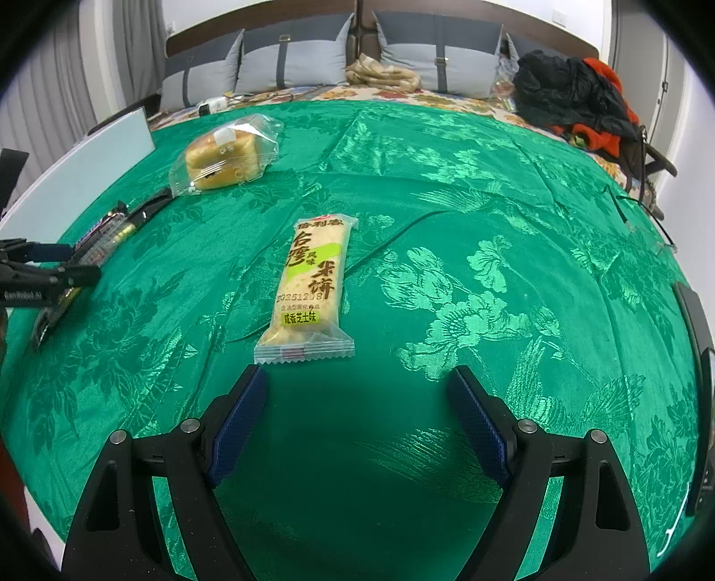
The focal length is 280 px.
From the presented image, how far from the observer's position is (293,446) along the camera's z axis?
0.328ft

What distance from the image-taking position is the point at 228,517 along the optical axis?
0.078m

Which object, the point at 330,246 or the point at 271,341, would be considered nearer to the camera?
the point at 271,341

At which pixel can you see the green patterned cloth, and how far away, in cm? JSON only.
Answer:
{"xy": [447, 201], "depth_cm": 20.2}

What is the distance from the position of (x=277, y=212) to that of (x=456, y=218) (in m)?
0.133

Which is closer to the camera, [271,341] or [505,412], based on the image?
[505,412]

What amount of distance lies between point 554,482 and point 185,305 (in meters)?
0.219

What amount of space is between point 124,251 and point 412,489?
0.900 ft

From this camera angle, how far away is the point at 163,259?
0.565 ft

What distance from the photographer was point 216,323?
0.137 meters

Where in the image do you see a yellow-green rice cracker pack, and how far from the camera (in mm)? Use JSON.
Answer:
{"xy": [309, 286], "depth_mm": 125}

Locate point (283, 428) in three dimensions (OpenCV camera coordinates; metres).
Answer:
(-0.030, 0.055, 0.105)

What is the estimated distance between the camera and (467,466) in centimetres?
9.1

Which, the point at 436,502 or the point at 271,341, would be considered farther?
the point at 271,341

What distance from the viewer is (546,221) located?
7.50 inches

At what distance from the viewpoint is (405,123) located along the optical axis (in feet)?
1.104

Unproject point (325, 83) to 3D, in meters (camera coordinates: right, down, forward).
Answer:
(-0.122, -0.919, 0.931)

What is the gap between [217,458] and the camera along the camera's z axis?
0.061 meters

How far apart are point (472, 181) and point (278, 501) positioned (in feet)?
0.898
